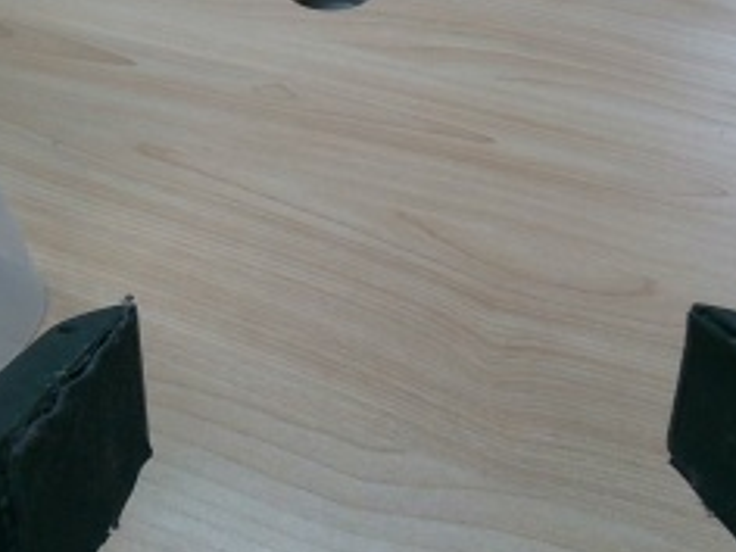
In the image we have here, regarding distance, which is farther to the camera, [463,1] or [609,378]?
[463,1]

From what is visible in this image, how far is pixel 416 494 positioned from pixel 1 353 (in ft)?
0.466

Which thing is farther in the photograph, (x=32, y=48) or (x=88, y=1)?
(x=88, y=1)

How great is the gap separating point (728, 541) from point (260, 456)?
136 millimetres

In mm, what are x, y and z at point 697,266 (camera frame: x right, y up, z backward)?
(123, 3, -257)

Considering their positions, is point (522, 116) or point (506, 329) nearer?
point (506, 329)

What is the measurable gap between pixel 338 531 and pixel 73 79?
0.249m

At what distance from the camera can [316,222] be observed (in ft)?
0.867

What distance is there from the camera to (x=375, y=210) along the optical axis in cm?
27.0

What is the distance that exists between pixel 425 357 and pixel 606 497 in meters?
0.069

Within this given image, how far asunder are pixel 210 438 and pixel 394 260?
0.308 ft

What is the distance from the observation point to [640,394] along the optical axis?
0.724 ft

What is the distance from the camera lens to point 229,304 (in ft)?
0.779

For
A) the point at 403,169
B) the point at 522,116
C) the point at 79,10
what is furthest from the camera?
the point at 79,10

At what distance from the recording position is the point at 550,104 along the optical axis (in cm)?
31.8

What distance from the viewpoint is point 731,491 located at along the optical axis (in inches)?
3.31

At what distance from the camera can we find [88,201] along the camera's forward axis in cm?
26.7

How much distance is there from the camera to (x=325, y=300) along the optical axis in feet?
0.786

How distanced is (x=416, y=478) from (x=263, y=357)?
0.064m

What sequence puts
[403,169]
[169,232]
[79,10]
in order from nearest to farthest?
[169,232], [403,169], [79,10]

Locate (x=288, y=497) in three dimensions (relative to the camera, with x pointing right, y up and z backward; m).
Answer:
(-0.023, -0.064, -0.194)

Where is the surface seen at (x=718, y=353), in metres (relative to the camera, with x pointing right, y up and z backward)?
(0.043, -0.010, -0.085)

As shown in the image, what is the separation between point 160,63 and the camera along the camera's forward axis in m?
0.329
